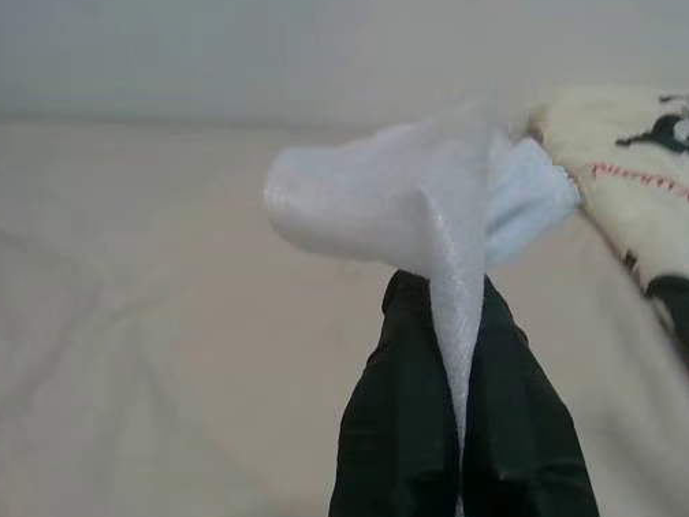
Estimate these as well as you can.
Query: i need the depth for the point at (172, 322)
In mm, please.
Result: 545 mm
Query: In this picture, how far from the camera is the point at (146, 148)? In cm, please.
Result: 84.5 cm
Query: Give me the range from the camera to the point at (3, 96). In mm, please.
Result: 904 mm
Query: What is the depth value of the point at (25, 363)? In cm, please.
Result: 49.8 cm
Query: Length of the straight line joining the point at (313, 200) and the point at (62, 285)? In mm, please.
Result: 554 mm
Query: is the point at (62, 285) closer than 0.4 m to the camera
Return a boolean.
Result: false
